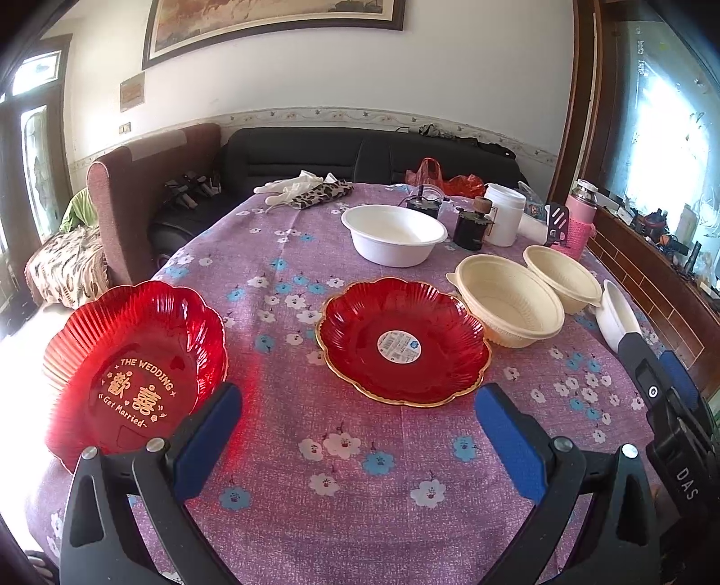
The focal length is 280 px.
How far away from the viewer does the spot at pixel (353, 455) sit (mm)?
180 millimeters

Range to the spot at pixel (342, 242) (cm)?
43.3 centimeters

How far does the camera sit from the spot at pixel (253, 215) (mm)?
487 millimeters

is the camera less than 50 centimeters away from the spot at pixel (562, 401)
yes

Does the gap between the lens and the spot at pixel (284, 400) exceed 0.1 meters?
yes

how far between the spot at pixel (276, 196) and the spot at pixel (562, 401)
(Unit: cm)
60.1 centimeters

